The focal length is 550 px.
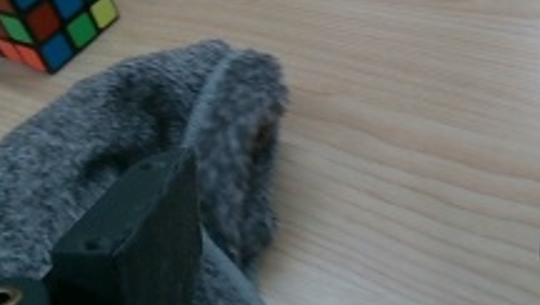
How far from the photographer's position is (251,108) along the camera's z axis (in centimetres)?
19.5

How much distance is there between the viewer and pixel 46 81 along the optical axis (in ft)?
0.995

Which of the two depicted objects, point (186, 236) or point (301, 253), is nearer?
point (186, 236)

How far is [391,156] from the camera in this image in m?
0.229

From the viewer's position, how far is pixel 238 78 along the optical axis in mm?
197

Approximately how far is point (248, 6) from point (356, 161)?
13.3 centimetres

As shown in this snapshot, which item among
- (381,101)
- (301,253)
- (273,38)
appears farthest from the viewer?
(273,38)

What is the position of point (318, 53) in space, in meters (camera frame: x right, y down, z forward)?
(0.026, -0.051, 0.279)

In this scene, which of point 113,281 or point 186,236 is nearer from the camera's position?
point 113,281

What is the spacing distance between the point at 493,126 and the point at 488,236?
0.185 feet

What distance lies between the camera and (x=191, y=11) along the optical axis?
1.058 feet

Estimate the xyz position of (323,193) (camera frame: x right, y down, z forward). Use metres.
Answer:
(0.023, 0.017, 0.223)

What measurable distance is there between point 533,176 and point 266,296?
116 millimetres

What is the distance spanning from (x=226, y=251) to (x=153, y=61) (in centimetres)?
7.5

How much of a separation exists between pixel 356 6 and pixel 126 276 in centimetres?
25.8

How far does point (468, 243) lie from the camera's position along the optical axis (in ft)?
0.642

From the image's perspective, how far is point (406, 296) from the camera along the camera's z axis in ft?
0.616

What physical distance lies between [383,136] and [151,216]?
0.560 ft

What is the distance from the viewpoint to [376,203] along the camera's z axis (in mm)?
215

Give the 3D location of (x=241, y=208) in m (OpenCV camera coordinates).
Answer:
(-0.009, 0.020, 0.193)

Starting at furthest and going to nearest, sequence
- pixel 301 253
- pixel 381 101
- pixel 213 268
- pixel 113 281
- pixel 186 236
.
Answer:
1. pixel 381 101
2. pixel 301 253
3. pixel 213 268
4. pixel 186 236
5. pixel 113 281

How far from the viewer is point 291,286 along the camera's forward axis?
0.654ft

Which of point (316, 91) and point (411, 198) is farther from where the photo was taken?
point (316, 91)
